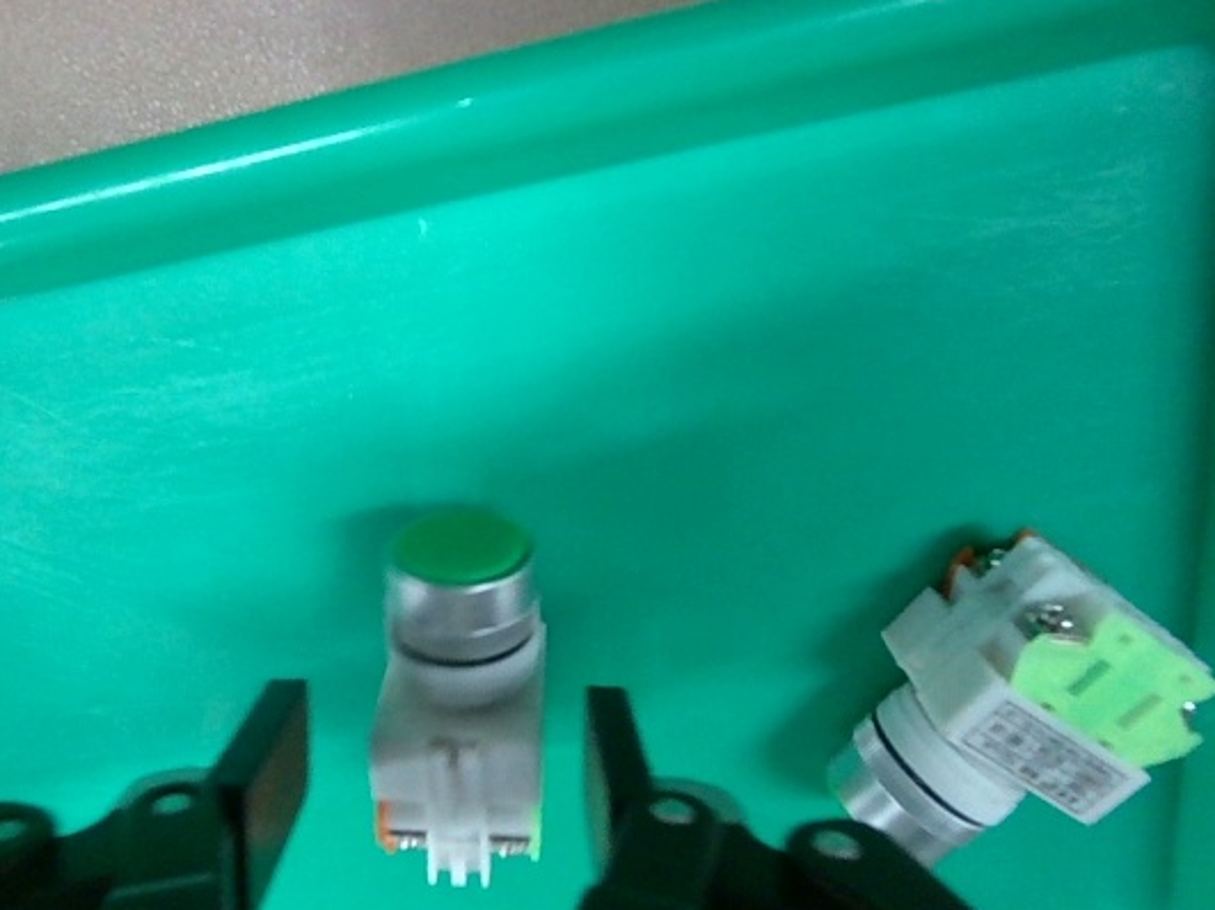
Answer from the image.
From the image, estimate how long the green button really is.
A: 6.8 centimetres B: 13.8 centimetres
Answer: A
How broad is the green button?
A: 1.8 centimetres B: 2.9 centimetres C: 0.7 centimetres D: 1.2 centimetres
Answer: B
